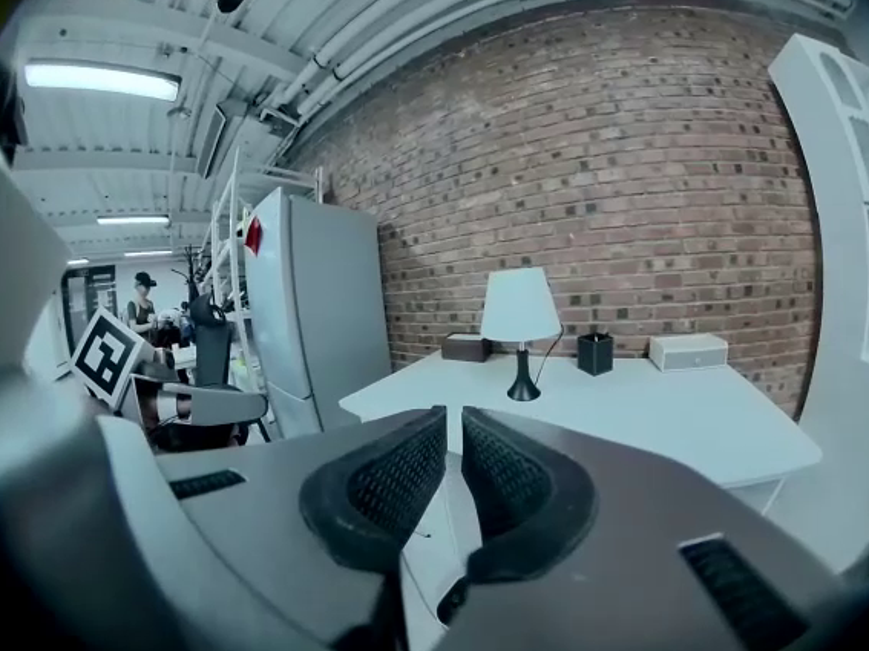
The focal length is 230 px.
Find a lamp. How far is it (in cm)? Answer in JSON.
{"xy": [520, 313], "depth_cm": 53.7}
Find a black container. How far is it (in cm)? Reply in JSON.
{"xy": [595, 348], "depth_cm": 65.4}
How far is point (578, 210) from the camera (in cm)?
80.1
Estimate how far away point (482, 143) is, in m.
0.959
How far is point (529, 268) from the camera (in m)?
0.549
